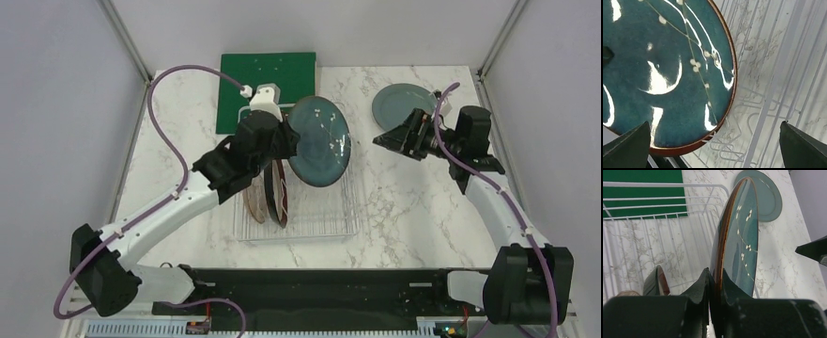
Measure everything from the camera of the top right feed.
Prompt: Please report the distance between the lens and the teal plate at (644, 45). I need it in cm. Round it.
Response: 27 cm.

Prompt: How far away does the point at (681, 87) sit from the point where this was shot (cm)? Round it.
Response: 27 cm.

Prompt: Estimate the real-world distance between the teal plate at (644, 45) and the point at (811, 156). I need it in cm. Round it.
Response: 22 cm.

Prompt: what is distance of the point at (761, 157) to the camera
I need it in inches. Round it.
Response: 14 in.

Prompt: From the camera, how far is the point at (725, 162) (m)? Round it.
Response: 0.46 m.

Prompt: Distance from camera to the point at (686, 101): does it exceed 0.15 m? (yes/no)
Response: Yes.

